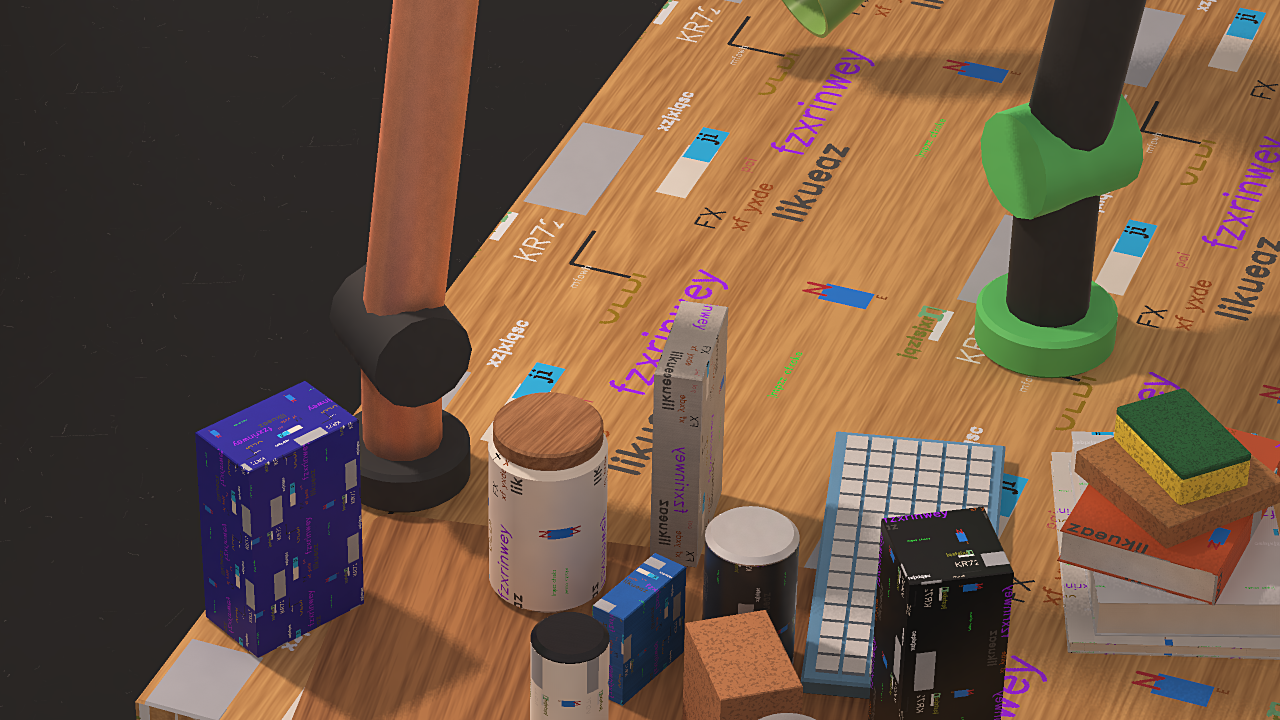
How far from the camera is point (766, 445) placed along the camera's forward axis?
120.96 inches

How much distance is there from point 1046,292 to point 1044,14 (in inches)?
21.82

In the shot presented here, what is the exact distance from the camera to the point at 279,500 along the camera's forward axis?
9.148ft

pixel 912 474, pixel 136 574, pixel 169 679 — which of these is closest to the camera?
pixel 169 679

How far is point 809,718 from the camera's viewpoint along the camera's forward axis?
8.592 ft

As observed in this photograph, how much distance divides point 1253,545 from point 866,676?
0.314 m

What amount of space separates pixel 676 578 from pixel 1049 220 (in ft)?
1.577

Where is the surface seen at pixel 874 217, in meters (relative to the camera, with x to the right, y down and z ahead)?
(0.196, -0.119, 3.337)

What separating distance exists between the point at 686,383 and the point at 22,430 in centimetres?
191.9

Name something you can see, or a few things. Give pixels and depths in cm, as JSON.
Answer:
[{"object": "sponge", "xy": [1182, 446], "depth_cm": 288.1}]

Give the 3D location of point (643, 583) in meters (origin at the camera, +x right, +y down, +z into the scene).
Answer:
(0.002, 0.157, 2.801)

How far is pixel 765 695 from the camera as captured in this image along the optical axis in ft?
8.825

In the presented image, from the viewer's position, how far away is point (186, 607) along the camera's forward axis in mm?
4357

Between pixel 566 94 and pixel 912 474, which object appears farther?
pixel 566 94

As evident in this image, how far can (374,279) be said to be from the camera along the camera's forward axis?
2909 mm

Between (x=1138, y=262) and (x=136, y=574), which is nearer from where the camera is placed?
(x=1138, y=262)

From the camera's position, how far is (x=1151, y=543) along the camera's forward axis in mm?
2868

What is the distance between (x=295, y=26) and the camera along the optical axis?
5375mm
